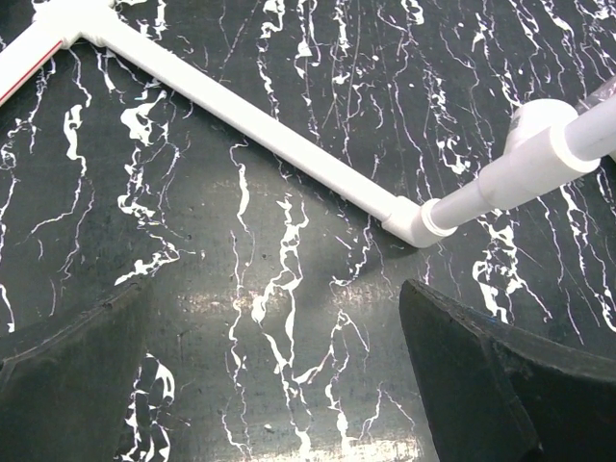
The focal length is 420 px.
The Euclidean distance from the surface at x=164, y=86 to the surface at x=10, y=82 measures 12 cm.
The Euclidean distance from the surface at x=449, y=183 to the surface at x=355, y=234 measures 12 cm.
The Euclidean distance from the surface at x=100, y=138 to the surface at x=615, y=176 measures 55 cm.
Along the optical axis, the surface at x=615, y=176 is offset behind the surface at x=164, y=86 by 12 cm.
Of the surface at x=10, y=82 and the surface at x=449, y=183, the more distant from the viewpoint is the surface at x=449, y=183.
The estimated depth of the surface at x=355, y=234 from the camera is 38 cm.
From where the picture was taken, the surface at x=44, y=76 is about 35 cm away.
